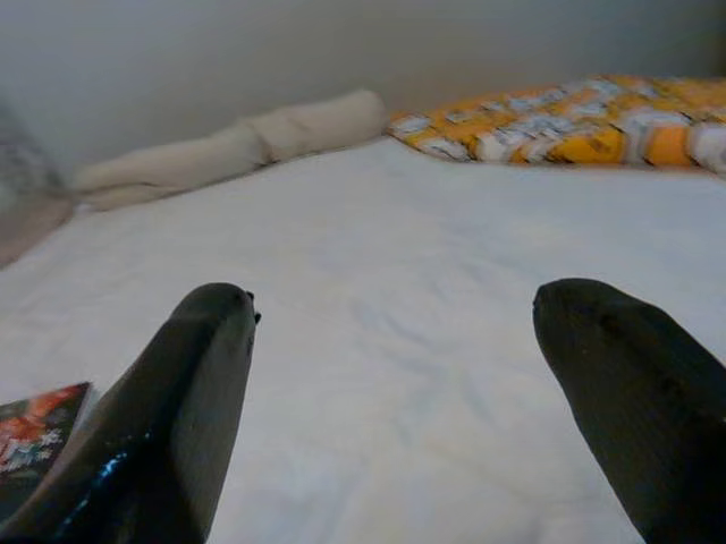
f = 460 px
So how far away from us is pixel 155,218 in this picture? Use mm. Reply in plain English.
Seen from the camera, pixel 155,218 lies at a depth of 915 mm.
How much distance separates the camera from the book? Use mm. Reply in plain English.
From where the picture was taken, the book is about 361 mm away.
